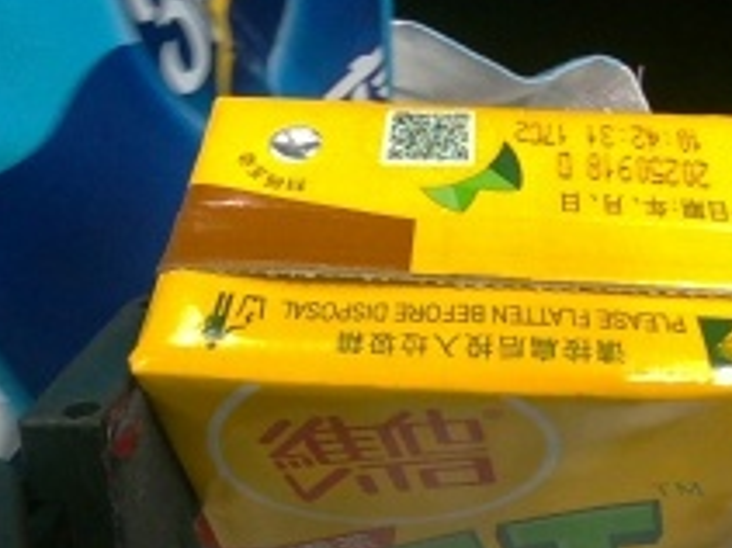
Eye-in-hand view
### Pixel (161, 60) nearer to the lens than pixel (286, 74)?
Yep.

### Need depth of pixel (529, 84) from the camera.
Looks like 28 centimetres.

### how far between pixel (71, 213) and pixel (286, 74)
That's roughly 7 centimetres.

